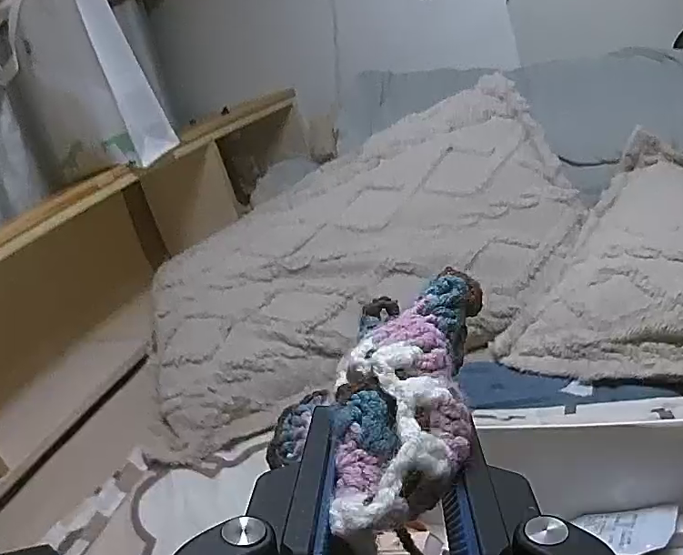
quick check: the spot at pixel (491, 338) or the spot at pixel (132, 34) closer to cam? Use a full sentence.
Comparing the spot at pixel (491, 338) with the spot at pixel (132, 34), the nearer to the camera is the spot at pixel (491, 338).
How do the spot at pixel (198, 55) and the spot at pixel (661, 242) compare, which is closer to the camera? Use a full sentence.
Looking at the spot at pixel (198, 55) and the spot at pixel (661, 242), the camera sits closer to the spot at pixel (661, 242).
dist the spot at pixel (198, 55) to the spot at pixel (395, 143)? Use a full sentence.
The spot at pixel (395, 143) lies at a distance from the spot at pixel (198, 55) of about 862 millimeters.
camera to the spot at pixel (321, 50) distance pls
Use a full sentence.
In this image, the depth of the spot at pixel (321, 50) is roughly 1271 millimeters.
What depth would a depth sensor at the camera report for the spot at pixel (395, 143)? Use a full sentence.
The estimated depth of the spot at pixel (395, 143) from the camera is 816 millimeters.
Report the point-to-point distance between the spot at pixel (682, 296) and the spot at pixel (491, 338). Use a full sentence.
The actual distance between the spot at pixel (682, 296) and the spot at pixel (491, 338) is close to 254 millimeters.
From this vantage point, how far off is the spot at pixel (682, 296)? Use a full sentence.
The spot at pixel (682, 296) sits 484 millimeters from the camera.
